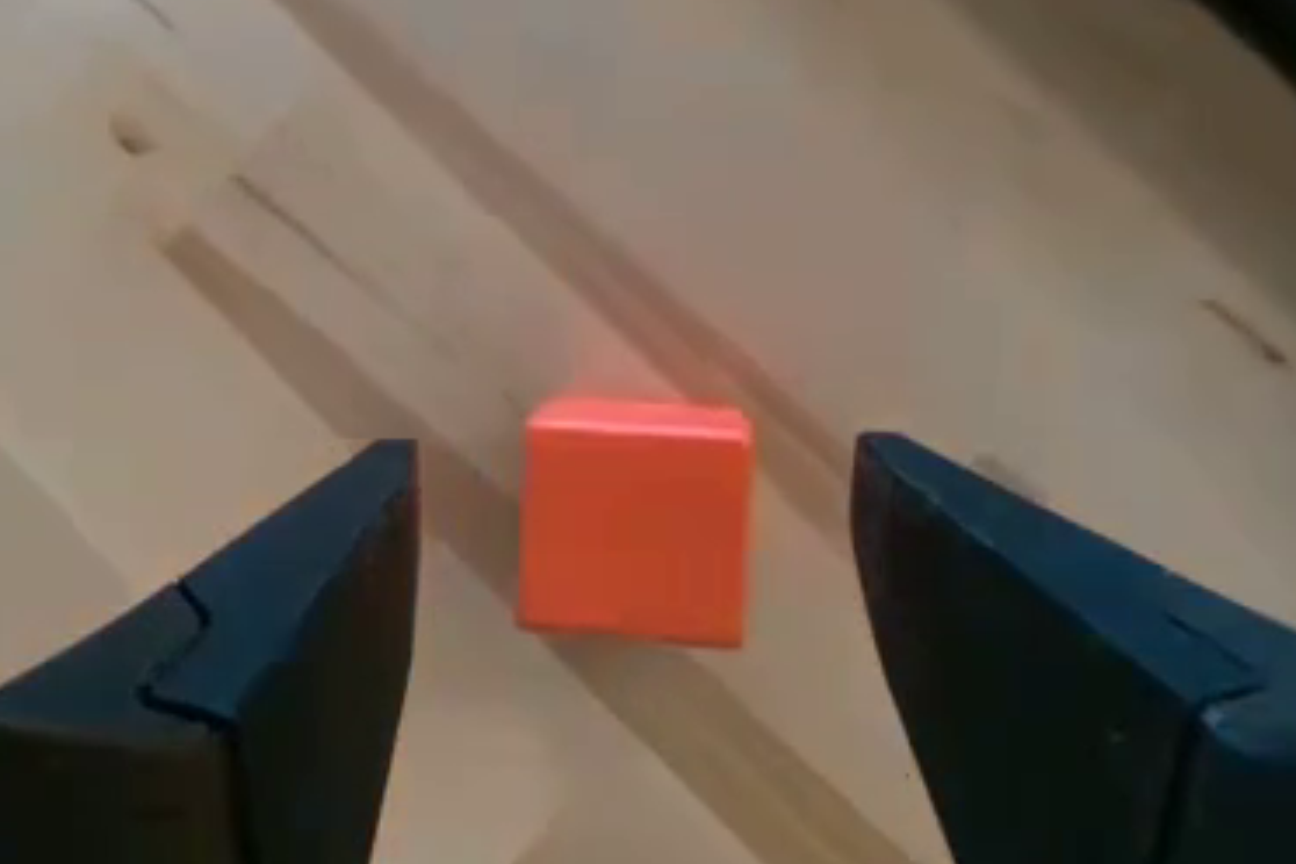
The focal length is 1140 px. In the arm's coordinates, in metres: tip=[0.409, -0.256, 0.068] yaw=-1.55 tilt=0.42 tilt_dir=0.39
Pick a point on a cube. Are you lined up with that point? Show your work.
Cube: pixel (639, 465)
Where the gripper would land: (673, 441)
Error right in the picture ≈ -0.005 m
Error up in the picture ≈ -0.003 m
Picture right, in the arm's axes = (cos(yaw), sin(yaw)) = (cos(-1.55), sin(-1.55)) = (0.021, -1.000)
Picture up, in the arm's axes = (-sin(yaw), cos(yaw)) = (1.000, 0.021)
Move = error right × picture right + error up × picture up = -0.005 × (0.021, -1.000) + (-0.003) × (1.000, 0.021) = (-0.003, 0.005) m
New position = tip + move = (0.409, -0.256) + (-0.003, 0.005) = (0.406, -0.251) m
Length of the move = √((-0.003)² + 0.005²) = 0.006 m
Lined up (within 0.02 m)? 0.006 < 0.02, so yes
